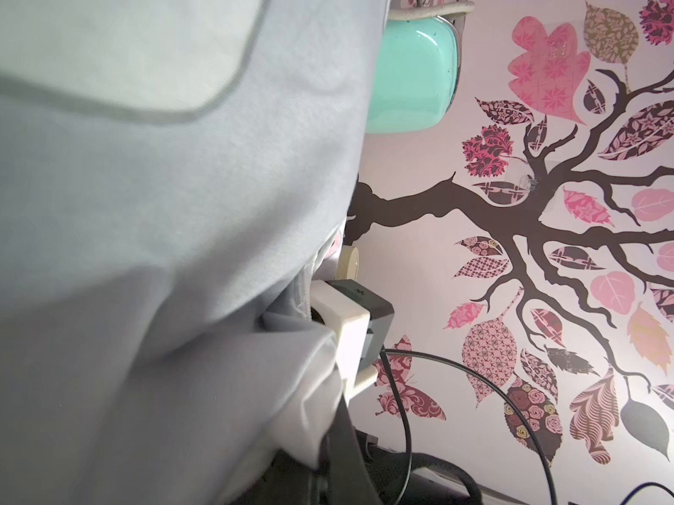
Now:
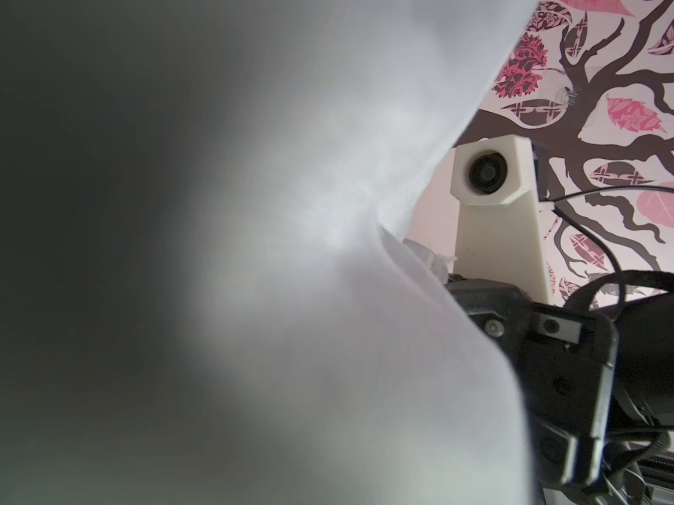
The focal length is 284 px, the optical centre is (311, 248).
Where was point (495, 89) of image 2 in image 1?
[467, 167]
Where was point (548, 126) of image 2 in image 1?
[513, 206]
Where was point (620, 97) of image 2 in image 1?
[575, 190]
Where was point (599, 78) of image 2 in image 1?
[556, 171]
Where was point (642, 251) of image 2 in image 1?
[596, 332]
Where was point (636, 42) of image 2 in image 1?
[587, 146]
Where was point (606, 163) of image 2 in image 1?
[563, 247]
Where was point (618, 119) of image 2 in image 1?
[573, 209]
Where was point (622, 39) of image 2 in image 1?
[576, 142]
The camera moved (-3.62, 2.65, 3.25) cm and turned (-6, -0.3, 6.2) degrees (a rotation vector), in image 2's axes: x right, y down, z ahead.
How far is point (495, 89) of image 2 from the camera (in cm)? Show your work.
In image 1: (467, 167)
Lens distortion: small, but non-square pixels can throw off triangulation
Depth by eye: about 49.0 cm
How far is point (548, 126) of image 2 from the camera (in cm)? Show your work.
In image 1: (513, 206)
Lens distortion: small, but non-square pixels can throw off triangulation
Depth by eye: about 47.0 cm
